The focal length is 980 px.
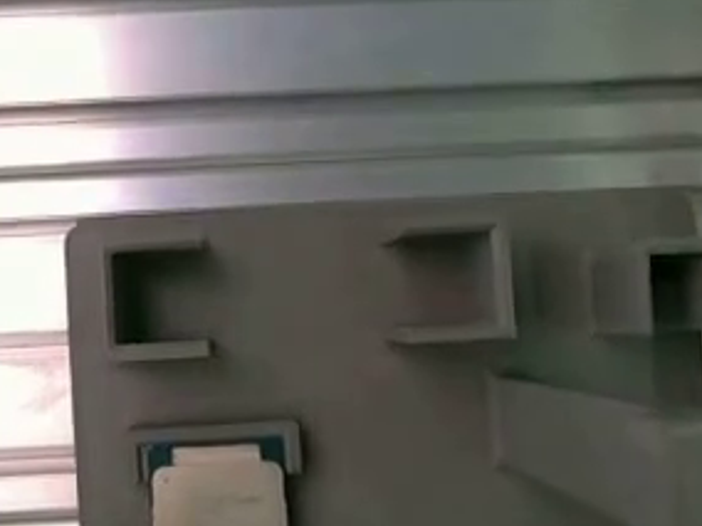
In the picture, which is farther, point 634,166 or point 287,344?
point 634,166

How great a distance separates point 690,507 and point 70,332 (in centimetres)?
20.5

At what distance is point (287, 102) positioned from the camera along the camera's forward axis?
346 mm

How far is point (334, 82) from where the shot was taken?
1.139 feet

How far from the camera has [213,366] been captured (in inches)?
13.01

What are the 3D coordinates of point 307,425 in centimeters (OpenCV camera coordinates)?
(-1.5, 5.5, 33.3)

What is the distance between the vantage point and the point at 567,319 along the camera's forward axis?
1.144 feet

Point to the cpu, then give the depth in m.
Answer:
(221, 522), 0.312 m

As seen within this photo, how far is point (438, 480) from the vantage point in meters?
0.339

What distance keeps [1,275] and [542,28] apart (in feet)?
0.687

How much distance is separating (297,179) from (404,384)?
0.080m

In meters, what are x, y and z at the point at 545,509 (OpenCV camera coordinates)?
(0.065, 0.085, 0.343)

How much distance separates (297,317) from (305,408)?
31mm

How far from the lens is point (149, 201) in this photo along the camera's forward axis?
13.26 inches

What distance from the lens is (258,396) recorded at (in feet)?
1.088

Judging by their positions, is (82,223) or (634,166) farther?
(634,166)

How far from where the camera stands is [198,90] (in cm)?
34.0
